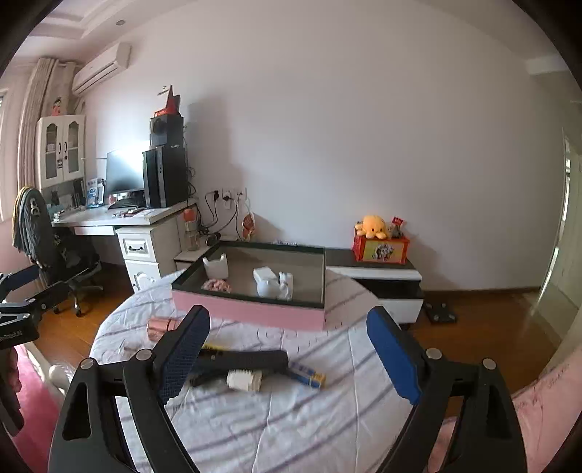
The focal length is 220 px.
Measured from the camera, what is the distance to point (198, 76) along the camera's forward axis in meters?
1.154

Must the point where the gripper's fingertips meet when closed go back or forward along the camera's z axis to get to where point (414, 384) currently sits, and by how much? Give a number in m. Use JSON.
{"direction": "back", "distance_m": 0.072}

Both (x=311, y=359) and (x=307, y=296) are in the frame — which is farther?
(x=307, y=296)

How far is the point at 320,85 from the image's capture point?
1128mm

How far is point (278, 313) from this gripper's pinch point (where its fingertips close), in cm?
23.3

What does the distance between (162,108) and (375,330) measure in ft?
5.007

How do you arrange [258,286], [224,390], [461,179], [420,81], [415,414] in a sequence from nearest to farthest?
[415,414] < [224,390] < [258,286] < [420,81] < [461,179]

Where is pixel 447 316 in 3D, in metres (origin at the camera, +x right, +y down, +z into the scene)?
(1.196, 0.499, 1.297)

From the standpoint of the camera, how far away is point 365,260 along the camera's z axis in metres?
1.293

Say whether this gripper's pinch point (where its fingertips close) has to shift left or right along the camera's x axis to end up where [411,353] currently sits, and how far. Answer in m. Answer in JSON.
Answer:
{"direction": "right", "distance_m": 0.046}

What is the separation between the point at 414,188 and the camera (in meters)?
1.287

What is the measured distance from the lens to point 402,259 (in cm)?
126.0

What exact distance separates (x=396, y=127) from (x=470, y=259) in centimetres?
121.6

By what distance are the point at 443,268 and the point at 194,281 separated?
176.0 centimetres

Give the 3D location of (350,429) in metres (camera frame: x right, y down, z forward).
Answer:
(0.072, 0.205, 0.186)

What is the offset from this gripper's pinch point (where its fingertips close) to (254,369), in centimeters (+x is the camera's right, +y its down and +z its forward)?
(-4.1, 11.7, 12.5)

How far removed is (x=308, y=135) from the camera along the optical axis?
1.261 m

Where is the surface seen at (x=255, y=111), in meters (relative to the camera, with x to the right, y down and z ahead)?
(-0.196, -0.879, 1.233)

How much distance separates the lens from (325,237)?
148.9cm

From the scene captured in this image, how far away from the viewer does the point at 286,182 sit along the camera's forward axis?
4.536 ft

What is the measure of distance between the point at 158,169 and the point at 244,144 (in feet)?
1.872

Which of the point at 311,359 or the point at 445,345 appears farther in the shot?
the point at 445,345

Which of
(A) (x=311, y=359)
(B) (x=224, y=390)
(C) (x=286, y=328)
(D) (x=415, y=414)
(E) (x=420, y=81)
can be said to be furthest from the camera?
(E) (x=420, y=81)

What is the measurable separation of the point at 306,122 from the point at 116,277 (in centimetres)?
212.7

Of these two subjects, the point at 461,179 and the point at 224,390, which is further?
the point at 461,179

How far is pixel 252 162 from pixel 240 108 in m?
0.389

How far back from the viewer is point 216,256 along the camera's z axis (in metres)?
0.558
